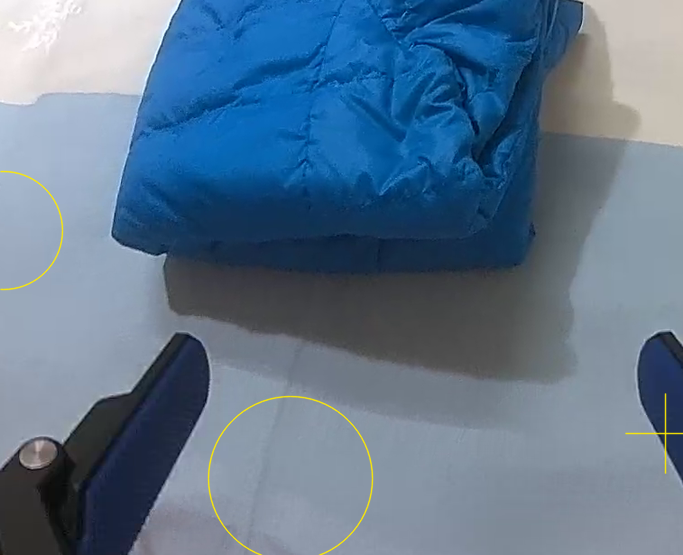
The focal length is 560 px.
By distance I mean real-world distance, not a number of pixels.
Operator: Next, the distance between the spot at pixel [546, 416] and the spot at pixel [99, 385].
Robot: 10.3in
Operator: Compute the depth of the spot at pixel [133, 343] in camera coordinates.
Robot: 13.1in
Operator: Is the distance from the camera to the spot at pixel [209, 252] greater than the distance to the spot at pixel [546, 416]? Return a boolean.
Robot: true
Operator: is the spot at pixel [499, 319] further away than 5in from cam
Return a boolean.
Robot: true
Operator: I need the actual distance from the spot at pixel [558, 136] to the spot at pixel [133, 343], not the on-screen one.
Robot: 11.3in
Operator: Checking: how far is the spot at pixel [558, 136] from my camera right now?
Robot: 11.8in
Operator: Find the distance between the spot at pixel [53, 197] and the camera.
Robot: 15.8in
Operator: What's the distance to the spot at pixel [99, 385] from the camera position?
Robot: 13.0in
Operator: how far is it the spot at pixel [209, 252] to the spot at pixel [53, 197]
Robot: 7.4in
